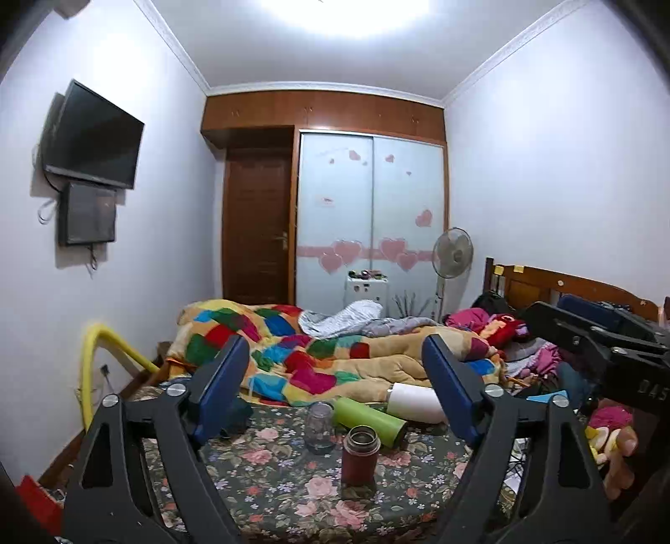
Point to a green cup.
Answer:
(370, 420)

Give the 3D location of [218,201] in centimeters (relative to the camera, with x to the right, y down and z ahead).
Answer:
(-144.4, -82.3, 283.8)

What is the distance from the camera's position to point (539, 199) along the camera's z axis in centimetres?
117.2

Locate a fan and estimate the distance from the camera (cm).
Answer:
(452,251), 194.6 cm

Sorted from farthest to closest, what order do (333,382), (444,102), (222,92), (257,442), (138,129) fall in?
(444,102)
(222,92)
(138,129)
(333,382)
(257,442)

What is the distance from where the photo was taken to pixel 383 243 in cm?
244.2

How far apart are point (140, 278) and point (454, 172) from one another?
9.417 ft

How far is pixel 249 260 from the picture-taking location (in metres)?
2.972

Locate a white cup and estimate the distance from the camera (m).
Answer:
[414, 402], 0.486 m

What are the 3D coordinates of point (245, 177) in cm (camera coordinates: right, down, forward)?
(-110.6, -111.9, 285.3)

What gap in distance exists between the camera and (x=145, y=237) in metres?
1.452

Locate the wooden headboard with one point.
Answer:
(586,288)

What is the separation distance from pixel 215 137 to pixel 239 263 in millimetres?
1520

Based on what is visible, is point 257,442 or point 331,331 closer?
point 257,442

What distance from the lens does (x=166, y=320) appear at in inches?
68.61

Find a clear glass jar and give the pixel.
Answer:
(319, 427)

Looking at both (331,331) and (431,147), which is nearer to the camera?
(331,331)

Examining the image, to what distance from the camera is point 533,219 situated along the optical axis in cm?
124.7

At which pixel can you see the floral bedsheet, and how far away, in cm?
(272, 481), 33.5 cm

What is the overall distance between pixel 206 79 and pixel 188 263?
1.892 m

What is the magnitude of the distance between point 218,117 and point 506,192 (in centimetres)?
270.7

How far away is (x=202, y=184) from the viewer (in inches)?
94.26

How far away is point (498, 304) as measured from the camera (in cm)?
135.3
